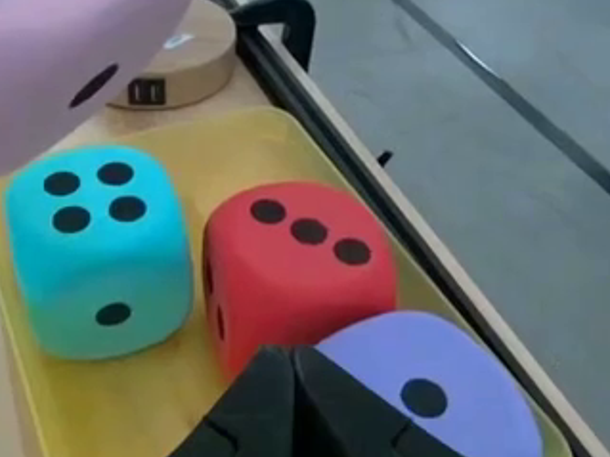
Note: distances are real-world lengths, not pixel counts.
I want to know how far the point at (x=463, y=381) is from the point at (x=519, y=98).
Between the point at (x=463, y=381) and the point at (x=519, y=98), the distance is 212.6 centimeters.
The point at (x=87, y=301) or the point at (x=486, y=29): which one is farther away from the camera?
In terms of distance to the camera, between the point at (x=87, y=301) and the point at (x=486, y=29) the larger belongs to the point at (x=486, y=29).
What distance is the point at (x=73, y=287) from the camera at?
The picture puts the point at (x=73, y=287) at a depth of 26.4 centimeters.
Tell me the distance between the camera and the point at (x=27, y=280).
The camera is separated from the point at (x=27, y=280) by 26.4 centimeters.
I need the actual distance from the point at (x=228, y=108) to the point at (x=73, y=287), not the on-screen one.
The straight-line distance between the point at (x=228, y=108) and the point at (x=73, y=287) is 25.5 centimeters.
